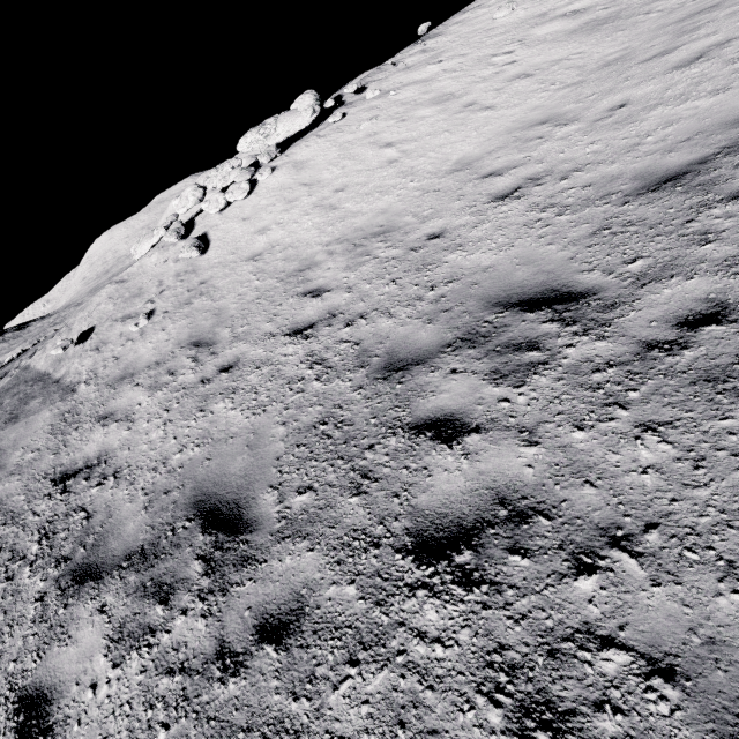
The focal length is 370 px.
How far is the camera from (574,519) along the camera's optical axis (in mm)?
2383

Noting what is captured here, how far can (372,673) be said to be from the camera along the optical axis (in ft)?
7.29

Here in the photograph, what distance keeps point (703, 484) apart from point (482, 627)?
62.4 inches

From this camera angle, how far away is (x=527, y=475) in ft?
8.96

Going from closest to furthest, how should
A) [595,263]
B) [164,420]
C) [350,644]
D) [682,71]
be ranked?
1. [350,644]
2. [595,263]
3. [164,420]
4. [682,71]

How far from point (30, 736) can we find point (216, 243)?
1004 centimetres

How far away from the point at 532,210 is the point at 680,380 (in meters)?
3.79

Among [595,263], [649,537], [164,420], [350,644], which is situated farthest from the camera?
[164,420]

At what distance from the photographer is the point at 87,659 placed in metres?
3.17

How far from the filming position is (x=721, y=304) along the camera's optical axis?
9.98 ft

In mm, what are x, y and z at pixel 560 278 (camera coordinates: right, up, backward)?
(2184, 1036, -4223)

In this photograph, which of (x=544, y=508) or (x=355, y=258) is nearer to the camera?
(x=544, y=508)

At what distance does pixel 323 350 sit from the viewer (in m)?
5.31

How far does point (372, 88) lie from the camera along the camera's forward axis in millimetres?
13805

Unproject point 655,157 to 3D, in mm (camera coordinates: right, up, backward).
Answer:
(3994, 2961, -5164)

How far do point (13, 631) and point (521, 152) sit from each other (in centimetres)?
1012

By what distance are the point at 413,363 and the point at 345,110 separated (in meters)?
12.8

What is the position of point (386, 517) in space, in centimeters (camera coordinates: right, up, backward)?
(13, -119, -296)

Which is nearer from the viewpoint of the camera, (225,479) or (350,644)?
(350,644)

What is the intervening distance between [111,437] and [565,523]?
6367 mm

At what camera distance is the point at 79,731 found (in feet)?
9.02

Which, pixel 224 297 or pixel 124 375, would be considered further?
pixel 224 297

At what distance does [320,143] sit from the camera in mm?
11812
